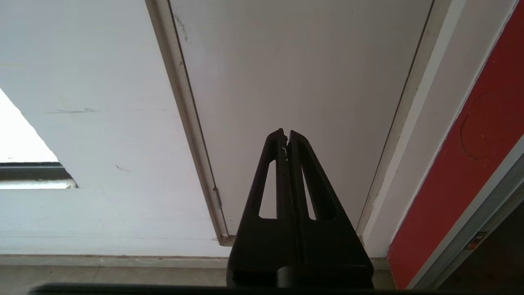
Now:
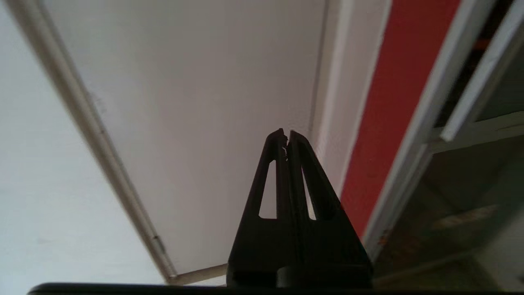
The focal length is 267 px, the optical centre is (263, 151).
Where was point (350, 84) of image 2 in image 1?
[461, 52]
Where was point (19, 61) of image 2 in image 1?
out of view
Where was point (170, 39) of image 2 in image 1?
out of view
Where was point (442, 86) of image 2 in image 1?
out of view
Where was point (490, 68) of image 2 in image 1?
out of view
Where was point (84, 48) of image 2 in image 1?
out of view
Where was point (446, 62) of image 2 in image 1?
out of view
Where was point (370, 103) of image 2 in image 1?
[484, 79]
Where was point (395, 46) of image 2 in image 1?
out of view
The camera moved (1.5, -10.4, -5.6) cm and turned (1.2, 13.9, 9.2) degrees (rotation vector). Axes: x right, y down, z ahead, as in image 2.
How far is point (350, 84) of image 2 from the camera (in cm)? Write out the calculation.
Same point in image 1: (461, 52)
Lens distortion: small
Without the rotation = (461, 52) rotated by (-1.2, -13.9, -9.2) degrees = (359, 48)
Parallax in y = 48 - 84 = -36 px
Pixels from centre = 48 - 151 = -103 px
Depth = (focal length · move down - pixels from centre · move ahead) / parallax = (267 · (-10.4) - (-103) · (-5.6)) / (-36) = (-2776.8 - 576.8) / (-36) = -3353.6 / (-36) = 93.2 cm
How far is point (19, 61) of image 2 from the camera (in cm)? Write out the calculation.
Same point in image 1: out of view, so can't triangulate
Estimated depth ≈ 64.7 cm
